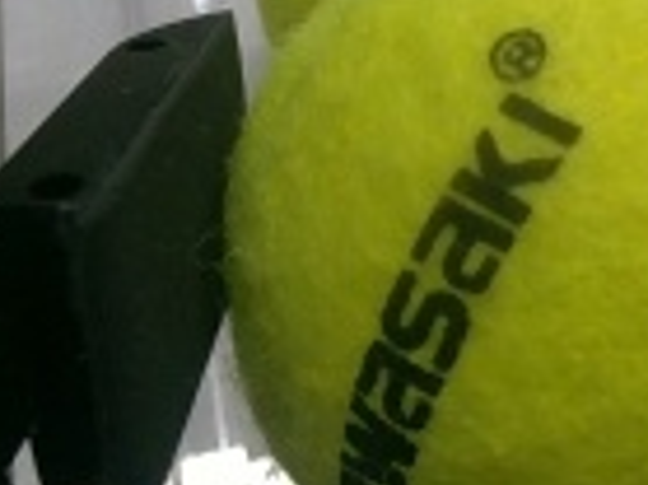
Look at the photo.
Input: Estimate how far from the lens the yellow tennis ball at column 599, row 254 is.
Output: approximately 5.9 centimeters
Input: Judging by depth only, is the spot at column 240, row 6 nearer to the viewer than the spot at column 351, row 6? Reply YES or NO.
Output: NO
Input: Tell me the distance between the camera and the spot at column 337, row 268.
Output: approximately 6.7 centimeters
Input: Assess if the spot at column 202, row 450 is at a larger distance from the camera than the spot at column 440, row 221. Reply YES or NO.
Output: YES
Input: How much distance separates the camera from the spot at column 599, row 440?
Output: approximately 6.1 centimeters
